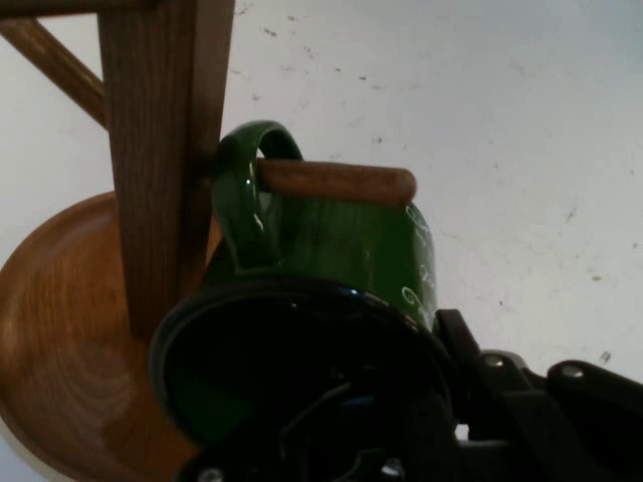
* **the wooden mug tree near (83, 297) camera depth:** 282 mm
